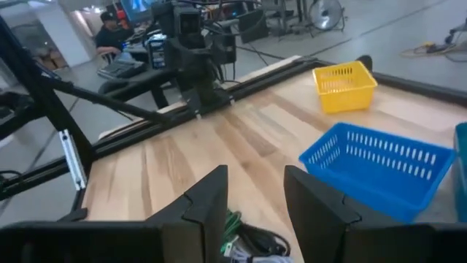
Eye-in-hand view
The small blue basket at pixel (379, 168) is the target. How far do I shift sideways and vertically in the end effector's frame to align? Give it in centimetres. Right: 21 cm; down: 12 cm.
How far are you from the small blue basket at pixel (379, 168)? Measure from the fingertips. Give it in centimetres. 33 cm.
